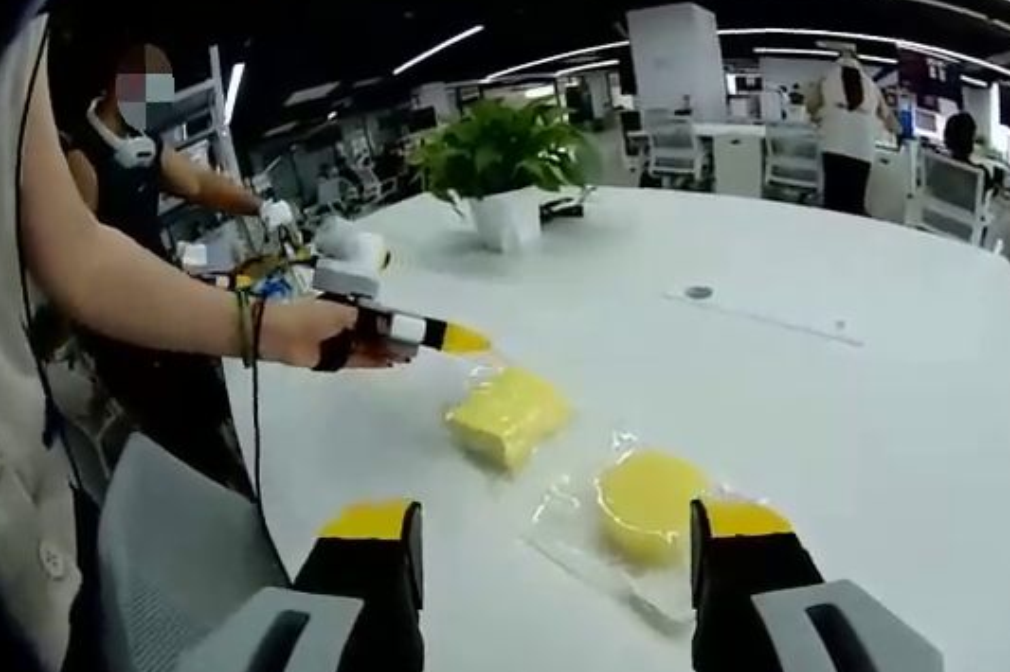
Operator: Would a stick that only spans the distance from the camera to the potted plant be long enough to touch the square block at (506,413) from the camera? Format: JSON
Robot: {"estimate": "yes"}
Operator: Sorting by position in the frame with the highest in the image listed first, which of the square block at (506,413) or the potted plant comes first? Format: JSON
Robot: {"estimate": "the potted plant"}
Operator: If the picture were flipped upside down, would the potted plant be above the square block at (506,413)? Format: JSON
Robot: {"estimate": "no"}
